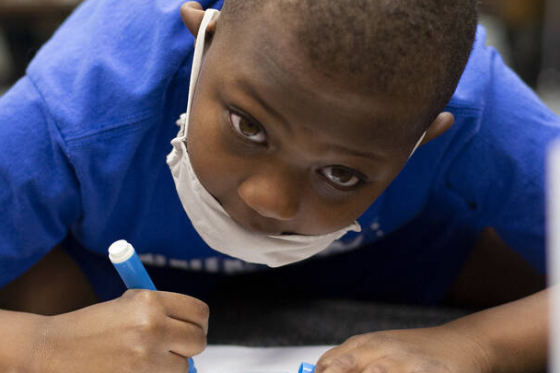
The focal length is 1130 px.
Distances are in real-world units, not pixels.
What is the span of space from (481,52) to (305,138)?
255mm

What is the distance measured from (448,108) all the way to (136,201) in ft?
0.70

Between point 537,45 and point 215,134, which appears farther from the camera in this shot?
point 537,45

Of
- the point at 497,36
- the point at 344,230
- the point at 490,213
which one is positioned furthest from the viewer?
the point at 497,36

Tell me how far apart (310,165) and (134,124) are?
0.16m

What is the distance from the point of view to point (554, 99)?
2.41m

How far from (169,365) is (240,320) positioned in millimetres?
266

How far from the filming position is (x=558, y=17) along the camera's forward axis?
2.62m

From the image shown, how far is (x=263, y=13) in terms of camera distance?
591 millimetres

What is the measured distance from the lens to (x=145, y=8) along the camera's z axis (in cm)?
76

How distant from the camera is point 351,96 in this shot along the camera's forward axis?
22.1 inches

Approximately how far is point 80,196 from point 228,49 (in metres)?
0.17

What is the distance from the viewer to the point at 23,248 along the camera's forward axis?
2.40 feet

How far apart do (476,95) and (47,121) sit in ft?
0.90

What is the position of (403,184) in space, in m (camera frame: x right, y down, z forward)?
(0.09, 0.00, 0.78)

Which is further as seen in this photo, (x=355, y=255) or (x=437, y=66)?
(x=355, y=255)

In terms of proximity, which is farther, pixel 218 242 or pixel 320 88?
pixel 218 242

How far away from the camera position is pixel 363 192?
24.5 inches

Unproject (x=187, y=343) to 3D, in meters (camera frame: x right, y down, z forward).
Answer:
(-0.05, 0.09, 0.66)

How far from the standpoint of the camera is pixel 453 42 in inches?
23.4

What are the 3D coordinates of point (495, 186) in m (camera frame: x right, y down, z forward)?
(0.15, 0.00, 0.78)

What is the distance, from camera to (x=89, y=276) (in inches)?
33.2

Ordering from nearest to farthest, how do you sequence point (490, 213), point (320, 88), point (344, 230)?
point (320, 88) → point (344, 230) → point (490, 213)
